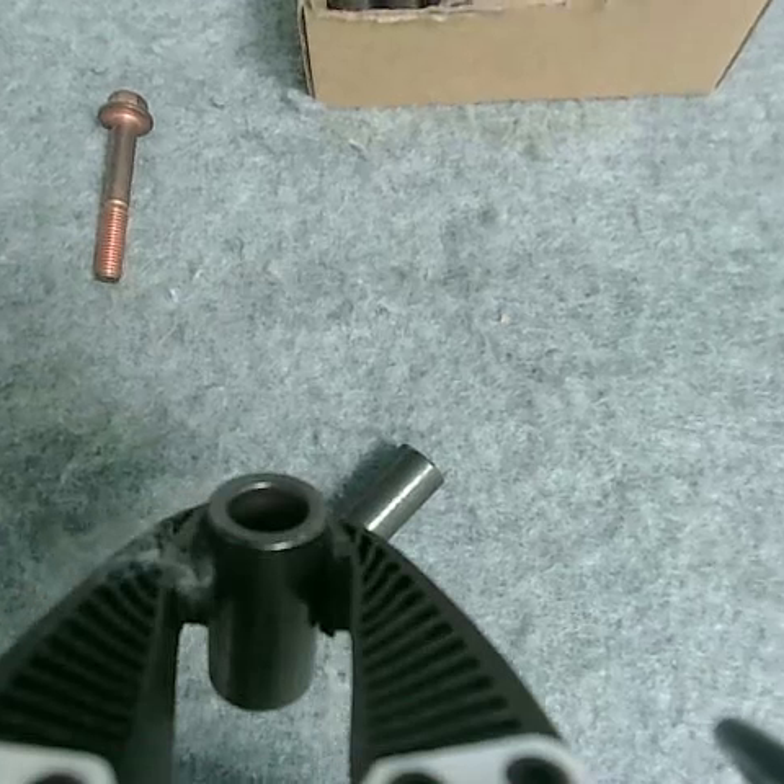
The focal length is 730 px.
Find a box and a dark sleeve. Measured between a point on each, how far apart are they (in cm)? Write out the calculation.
Box: pixel (530, 56), depth ~ 26.8 cm
Dark sleeve: pixel (263, 596), depth ~ 11.3 cm
Gap in the image plane ~ 17.7 cm
Depth gap = 26.8 - 11.3 = 15.5 cm
Straight-line distance = sqrt(gap in the image plane**2 + depth gap**2) = sqrt(17.7**2 + 15.5**2) = 23.5 cm
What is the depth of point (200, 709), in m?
0.219
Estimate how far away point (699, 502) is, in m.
0.230
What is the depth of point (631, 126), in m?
0.279
